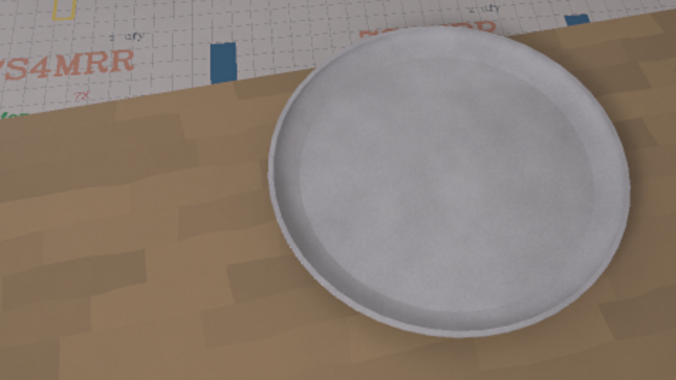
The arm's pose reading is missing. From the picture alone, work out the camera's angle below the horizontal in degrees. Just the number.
60
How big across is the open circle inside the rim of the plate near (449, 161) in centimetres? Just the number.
14.0
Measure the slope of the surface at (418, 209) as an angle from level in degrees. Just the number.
0
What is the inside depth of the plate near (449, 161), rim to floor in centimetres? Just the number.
0.8
